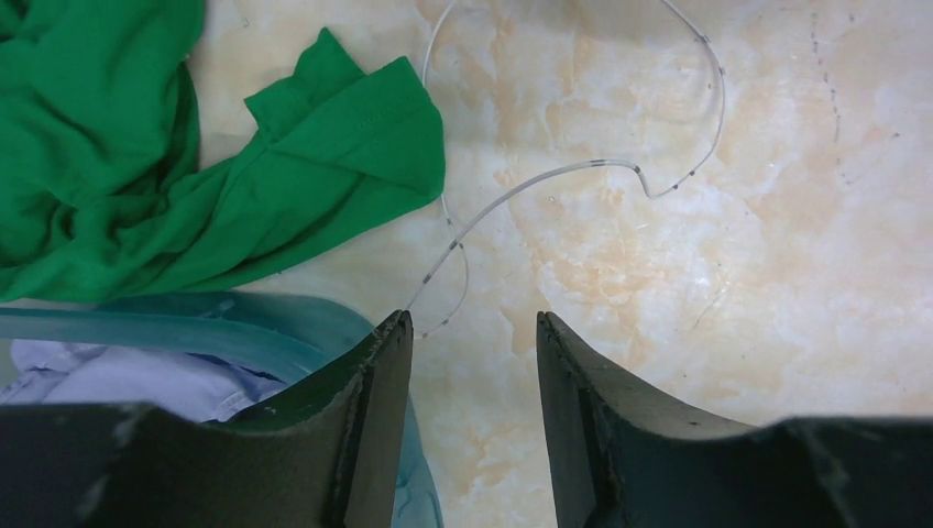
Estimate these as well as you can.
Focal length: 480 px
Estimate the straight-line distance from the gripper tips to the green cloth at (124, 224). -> Distance is 17.7 cm.
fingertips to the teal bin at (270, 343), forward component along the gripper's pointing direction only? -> About 1.8 cm along the axis.
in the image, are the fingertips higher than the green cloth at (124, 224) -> No.
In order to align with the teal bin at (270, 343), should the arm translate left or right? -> Easy: left.
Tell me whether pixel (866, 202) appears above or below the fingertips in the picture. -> Pixel (866, 202) appears above the fingertips in the picture.
